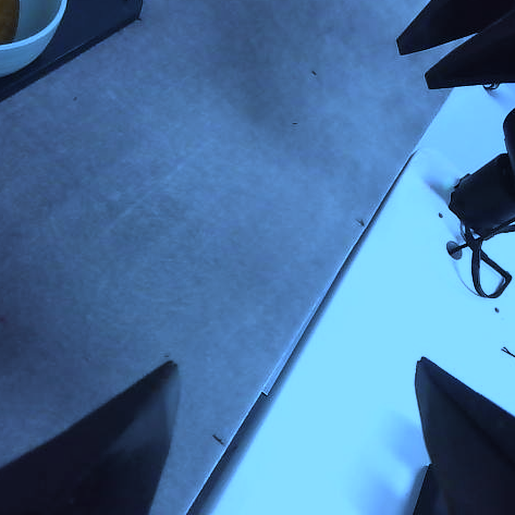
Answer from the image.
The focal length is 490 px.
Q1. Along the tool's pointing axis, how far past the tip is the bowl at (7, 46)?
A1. Approximately 20.3 centimeters.

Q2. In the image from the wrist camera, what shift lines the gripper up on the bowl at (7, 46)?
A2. The move is 16.7 centimeters left and 8.3 centimeters up.

